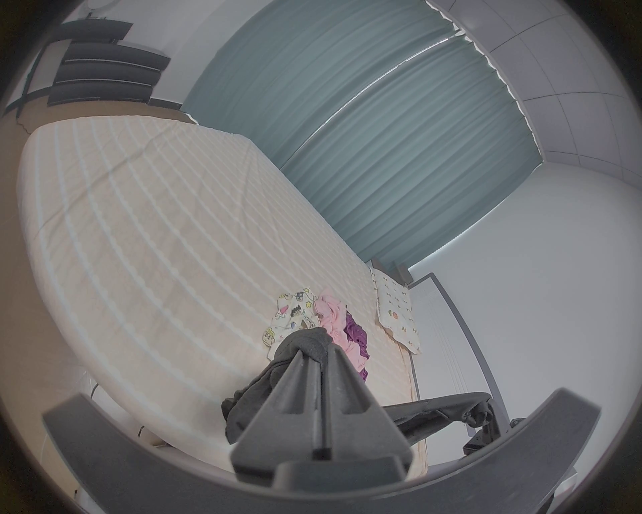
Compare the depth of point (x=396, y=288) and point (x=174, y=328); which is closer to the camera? point (x=174, y=328)
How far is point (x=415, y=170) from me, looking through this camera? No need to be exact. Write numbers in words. five feet
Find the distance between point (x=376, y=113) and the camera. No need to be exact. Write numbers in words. four feet
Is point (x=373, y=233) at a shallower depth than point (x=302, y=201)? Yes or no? no
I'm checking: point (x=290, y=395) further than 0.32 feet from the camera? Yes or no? no
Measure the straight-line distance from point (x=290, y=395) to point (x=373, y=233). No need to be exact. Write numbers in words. six feet
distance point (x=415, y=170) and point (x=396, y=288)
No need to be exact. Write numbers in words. four feet
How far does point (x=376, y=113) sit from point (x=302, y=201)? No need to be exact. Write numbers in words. three feet
